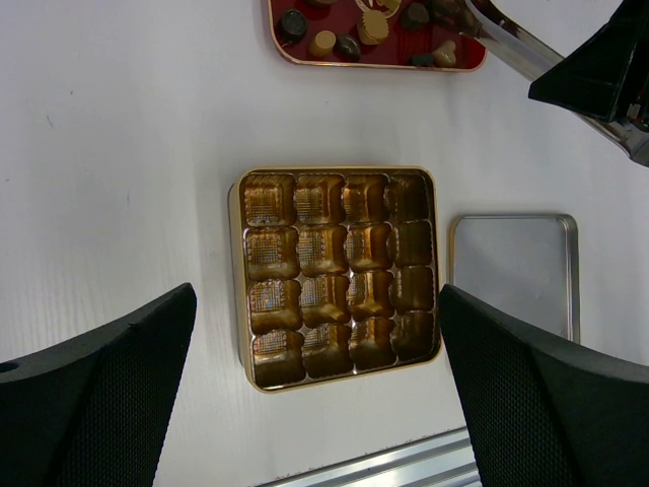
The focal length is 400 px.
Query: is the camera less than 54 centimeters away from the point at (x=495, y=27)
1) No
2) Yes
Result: 2
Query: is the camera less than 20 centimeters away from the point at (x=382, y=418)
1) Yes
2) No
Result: 2
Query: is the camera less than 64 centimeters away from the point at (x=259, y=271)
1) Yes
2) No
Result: 1
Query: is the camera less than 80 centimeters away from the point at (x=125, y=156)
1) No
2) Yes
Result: 2
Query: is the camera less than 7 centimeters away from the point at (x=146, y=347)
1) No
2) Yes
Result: 1
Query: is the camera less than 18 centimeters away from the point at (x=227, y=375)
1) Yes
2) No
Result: 2
